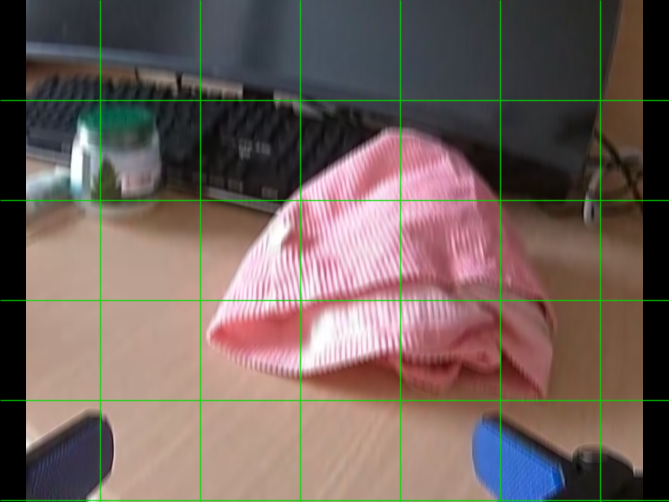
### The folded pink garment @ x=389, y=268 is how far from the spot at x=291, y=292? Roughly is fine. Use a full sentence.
Going straight from the spot at x=291, y=292 to the folded pink garment @ x=389, y=268 covers 58 mm.

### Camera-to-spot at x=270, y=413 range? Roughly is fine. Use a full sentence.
The distance from the camera to the spot at x=270, y=413 is 295 mm.

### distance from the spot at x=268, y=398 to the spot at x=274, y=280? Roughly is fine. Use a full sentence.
Taking depth into account, the spot at x=268, y=398 and the spot at x=274, y=280 are 71 mm apart.

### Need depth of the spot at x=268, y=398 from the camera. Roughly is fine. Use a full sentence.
The z-distance from the camera to the spot at x=268, y=398 is 305 mm.

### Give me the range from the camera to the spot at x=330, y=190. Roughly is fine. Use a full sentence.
The spot at x=330, y=190 has a depth from the camera of 395 mm.

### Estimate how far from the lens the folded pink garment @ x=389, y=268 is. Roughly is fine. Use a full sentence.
Measured from the camera, the folded pink garment @ x=389, y=268 is 319 mm away.

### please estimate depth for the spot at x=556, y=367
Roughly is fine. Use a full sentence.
The photo places the spot at x=556, y=367 at a depth of 351 mm.

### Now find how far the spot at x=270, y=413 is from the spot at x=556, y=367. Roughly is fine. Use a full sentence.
The distance from the spot at x=556, y=367 to the spot at x=270, y=413 is 192 mm.

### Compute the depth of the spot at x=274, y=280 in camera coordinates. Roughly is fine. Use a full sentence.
Looking through the camera, the spot at x=274, y=280 is about 336 mm away.

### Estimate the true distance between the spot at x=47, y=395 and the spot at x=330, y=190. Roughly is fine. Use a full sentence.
The direct distance between the spot at x=47, y=395 and the spot at x=330, y=190 works out to 230 mm.

